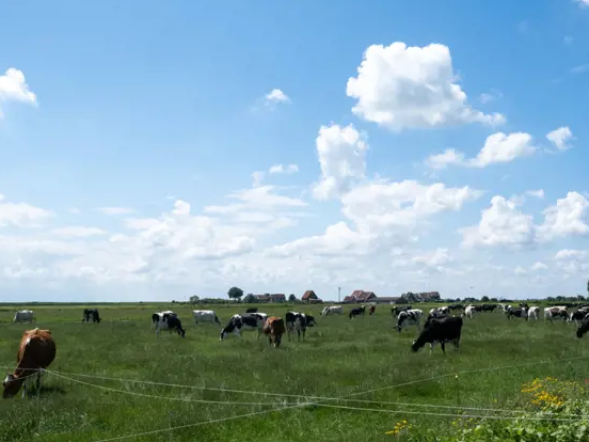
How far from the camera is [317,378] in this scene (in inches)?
653

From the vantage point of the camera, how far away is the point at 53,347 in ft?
58.5

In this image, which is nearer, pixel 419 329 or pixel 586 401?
pixel 586 401

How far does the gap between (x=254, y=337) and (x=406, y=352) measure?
13918mm

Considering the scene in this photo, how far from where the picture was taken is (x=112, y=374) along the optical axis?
18.6 metres

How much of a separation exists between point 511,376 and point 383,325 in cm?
2844

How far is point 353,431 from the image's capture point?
11044 mm

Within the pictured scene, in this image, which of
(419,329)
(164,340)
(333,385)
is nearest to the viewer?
(333,385)

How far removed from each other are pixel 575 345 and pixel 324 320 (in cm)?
3146

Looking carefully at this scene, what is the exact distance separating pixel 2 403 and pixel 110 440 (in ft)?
15.9

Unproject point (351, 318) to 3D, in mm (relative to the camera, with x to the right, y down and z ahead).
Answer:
(6383, 11006, 60064)

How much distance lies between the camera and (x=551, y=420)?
850 centimetres

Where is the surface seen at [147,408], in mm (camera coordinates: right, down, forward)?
(-3566, 4555, 12745)

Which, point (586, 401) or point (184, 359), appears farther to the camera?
point (184, 359)

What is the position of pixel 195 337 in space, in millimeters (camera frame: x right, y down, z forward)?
(-6406, 7591, 34185)

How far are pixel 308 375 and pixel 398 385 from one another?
3.31 m

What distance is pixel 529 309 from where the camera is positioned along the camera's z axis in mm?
59405

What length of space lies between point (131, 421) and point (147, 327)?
3500 centimetres

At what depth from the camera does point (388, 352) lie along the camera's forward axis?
24.0 m

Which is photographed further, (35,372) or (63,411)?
(35,372)

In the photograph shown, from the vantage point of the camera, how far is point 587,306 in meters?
56.3

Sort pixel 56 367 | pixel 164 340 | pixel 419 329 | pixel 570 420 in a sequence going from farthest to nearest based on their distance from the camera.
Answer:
pixel 419 329 > pixel 164 340 > pixel 56 367 > pixel 570 420

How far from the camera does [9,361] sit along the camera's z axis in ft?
73.0
